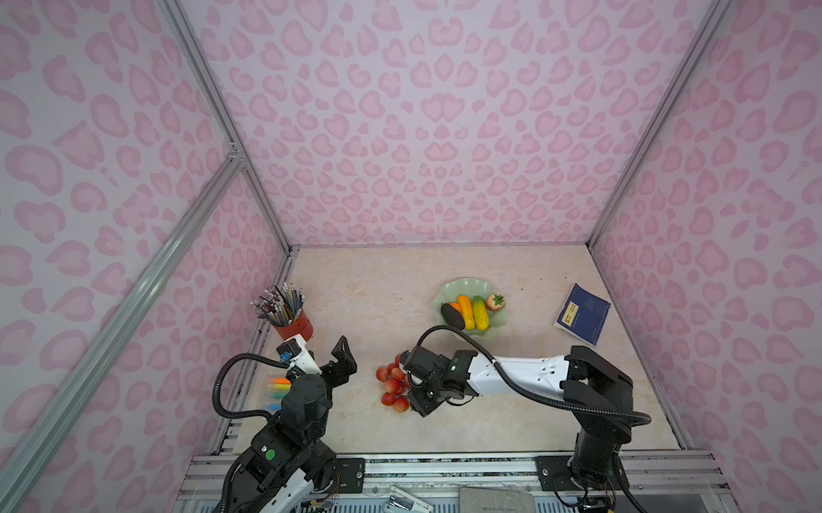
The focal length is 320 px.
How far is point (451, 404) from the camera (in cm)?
72.6
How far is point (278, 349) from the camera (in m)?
0.601
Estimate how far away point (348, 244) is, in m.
1.263
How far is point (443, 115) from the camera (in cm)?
90.9
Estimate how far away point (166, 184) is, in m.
0.711
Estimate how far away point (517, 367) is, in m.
0.537
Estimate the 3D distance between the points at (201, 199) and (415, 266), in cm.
66.7
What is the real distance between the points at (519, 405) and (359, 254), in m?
0.749
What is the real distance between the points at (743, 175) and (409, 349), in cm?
90.0
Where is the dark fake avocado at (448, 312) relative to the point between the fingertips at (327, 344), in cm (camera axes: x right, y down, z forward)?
29.9, -4.3, 25.4
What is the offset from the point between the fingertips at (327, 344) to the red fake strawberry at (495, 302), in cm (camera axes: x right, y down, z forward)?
43.8, -7.7, 22.8
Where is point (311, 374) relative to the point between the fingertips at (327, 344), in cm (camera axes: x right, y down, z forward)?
2.5, 1.3, -18.0
